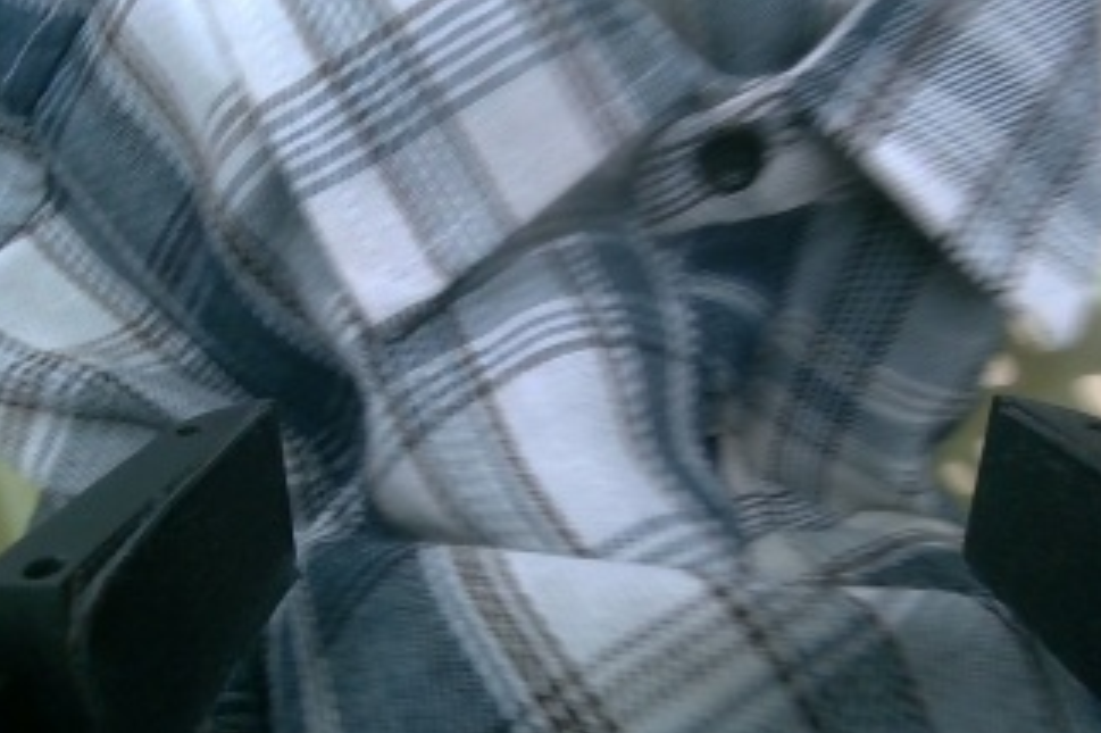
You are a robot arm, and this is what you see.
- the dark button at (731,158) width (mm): 10
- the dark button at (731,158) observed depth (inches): 4.5
